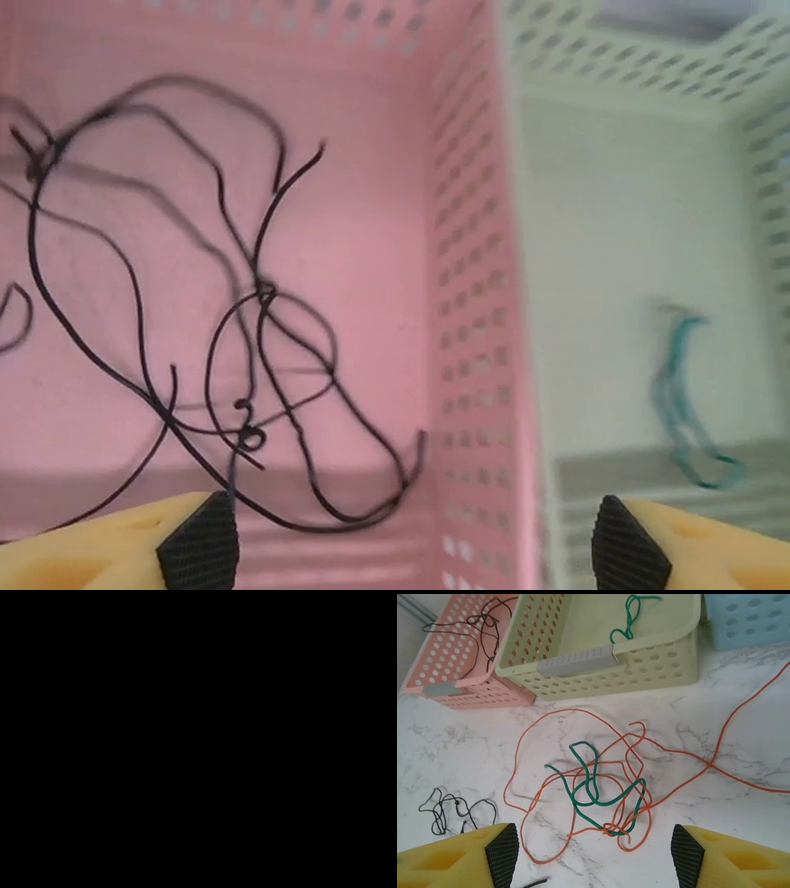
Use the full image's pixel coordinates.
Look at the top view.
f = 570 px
Question: Tell me which way, left or right, the TCP should go for the pink basket @ (459, 220). Tell me briefly.
Answer: I'm going with right.

Question: Would you say the pale green basket @ (782, 220) is left or right of the gripper? Tell me briefly.
Answer: Easy: right.

Question: Determine the axial distance between the fingertips and the pink basket @ (459, 220). I need it in millimetres. Tell me briefly.
Answer: About 180 mm, forward only.

Question: What's the camera's distance to the pale green basket @ (782, 220) (millimetres)? Tell me briefly.
Answer: I'd say 326 mm.

